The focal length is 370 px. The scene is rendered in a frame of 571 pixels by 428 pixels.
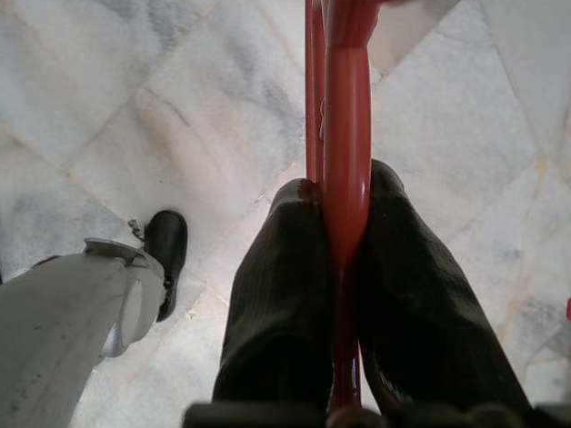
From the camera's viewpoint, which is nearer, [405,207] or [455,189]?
[405,207]

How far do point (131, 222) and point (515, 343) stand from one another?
796mm

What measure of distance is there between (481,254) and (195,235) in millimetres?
554

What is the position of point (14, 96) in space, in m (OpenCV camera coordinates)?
(-0.441, -0.190, 0.594)

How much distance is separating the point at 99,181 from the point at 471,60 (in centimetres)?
70.5

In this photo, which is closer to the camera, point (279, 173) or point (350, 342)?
point (350, 342)

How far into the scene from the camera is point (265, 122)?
2.102 ft

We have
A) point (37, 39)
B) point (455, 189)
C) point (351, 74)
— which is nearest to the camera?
point (351, 74)

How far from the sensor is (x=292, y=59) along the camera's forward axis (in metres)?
0.63

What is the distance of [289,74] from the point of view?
63.6 centimetres

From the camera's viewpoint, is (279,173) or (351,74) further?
(279,173)

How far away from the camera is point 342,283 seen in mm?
70

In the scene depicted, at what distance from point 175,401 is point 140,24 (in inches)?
25.99

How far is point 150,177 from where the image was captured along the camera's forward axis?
2.070ft

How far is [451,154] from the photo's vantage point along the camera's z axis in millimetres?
692

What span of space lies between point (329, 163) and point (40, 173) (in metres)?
0.68

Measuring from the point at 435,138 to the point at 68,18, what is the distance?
0.67 metres

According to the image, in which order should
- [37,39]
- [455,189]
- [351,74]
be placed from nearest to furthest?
[351,74], [37,39], [455,189]

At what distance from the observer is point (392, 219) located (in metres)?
0.07

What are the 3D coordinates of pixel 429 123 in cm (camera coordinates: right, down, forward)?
(26.9, -17.0, 68.0)

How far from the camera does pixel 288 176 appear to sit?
25.76 inches

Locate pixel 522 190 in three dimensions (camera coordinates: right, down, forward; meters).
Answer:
(0.470, -0.047, 0.721)

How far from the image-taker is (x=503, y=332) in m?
0.75
